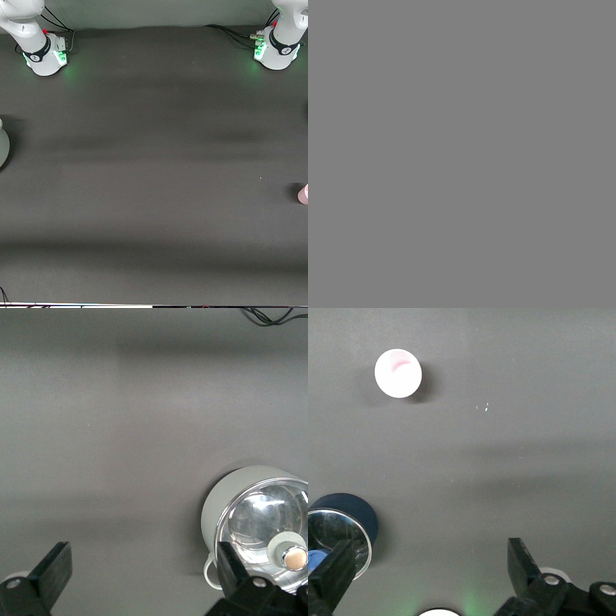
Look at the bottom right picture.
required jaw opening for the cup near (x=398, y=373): 8 cm
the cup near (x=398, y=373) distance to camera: 47 cm
